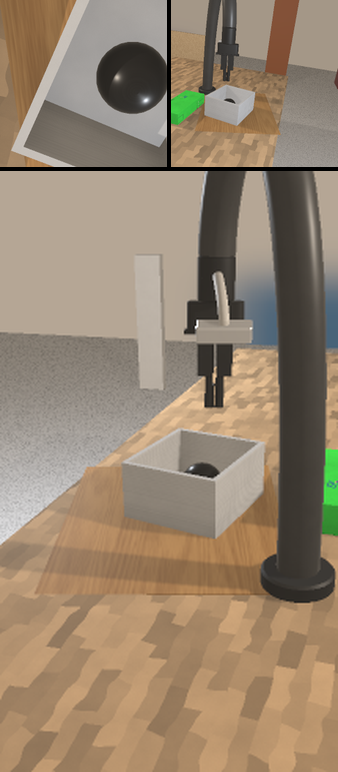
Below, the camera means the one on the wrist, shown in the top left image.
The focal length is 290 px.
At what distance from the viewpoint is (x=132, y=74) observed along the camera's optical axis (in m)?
0.220

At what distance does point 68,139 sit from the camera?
0.253 metres

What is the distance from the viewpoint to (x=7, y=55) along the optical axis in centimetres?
28.5

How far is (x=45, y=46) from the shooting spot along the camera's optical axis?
10.99 inches

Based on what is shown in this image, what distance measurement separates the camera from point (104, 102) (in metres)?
0.296

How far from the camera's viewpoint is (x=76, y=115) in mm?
297

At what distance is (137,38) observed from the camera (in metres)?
0.270

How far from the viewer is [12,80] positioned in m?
0.294

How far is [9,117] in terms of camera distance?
31.0 centimetres

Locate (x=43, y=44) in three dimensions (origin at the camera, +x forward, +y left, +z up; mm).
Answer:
(279, 38, 37)
